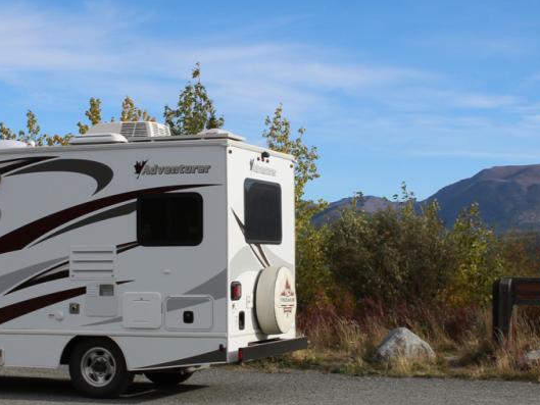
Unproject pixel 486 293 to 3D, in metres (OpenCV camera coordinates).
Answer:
(4.10, 1.72, 20.62)

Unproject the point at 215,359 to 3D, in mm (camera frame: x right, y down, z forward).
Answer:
(-591, 1714, 11811)

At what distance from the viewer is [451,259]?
19.6 metres

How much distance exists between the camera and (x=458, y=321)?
17.6 m

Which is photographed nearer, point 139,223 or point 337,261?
point 139,223

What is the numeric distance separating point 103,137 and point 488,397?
5.40 m

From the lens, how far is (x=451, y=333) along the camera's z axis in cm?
1748

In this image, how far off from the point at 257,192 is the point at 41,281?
2.75 m

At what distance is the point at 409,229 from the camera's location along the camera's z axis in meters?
19.6

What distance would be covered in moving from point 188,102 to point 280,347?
42.6ft

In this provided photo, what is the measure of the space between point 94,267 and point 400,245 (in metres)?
8.34

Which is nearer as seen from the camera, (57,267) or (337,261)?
(57,267)

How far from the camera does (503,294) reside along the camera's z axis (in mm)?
15774

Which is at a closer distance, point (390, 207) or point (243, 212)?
point (243, 212)

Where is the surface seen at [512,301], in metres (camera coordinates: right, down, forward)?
(3.54, 1.44, 15.87)

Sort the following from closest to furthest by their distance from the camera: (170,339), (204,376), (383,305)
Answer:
(170,339) → (204,376) → (383,305)

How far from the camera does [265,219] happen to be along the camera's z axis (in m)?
13.0

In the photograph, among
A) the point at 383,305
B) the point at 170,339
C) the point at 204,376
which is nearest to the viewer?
the point at 170,339

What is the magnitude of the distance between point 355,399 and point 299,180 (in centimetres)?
1152

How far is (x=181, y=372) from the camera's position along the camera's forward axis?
542 inches

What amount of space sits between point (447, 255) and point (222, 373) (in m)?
6.01

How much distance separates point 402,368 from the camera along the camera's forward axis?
14647 millimetres

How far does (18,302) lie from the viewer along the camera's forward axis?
12766 mm
